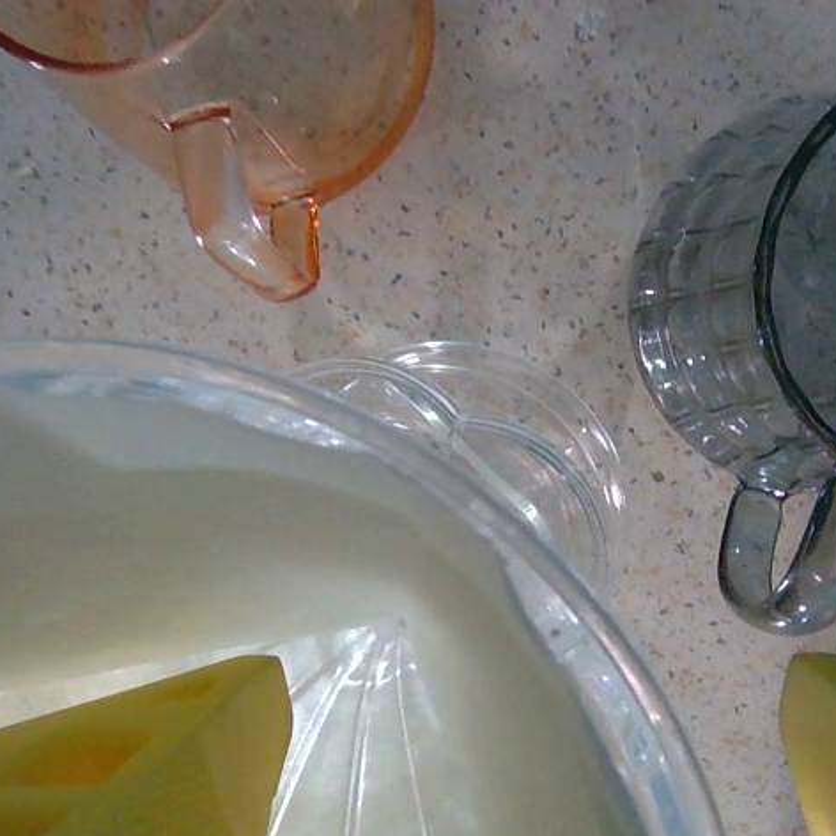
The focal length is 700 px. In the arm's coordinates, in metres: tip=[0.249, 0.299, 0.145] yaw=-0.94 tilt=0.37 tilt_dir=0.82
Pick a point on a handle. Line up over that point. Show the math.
Handle: at (275, 261)
Spot straight below the gripper: (561, 499)
Gap right in the picture ≈ -0.064 m
Gap up in the picture ≈ 0.068 m
Picture right, in the arm's axes = (cos(yaw), sin(yaw)) = (cos(-0.94), sin(-0.94)) = (0.590, -0.808)
Picture up, in the arm's axes = (-sin(yaw), cos(yaw)) = (0.808, 0.590)
Move = gap right * picture right + gap up * picture up = -0.064 * (0.590, -0.808) + 0.068 * (0.808, 0.590) = (0.017, 0.092) m
Target = tip + move = (0.249, 0.299) + (0.017, 0.092) = (0.266, 0.391) m
Length of the move = sqrt(0.017^2 + 0.092^2) = 0.094 m
Lined up already (within 0.02 m)? 0.094 >= 0.02, so no
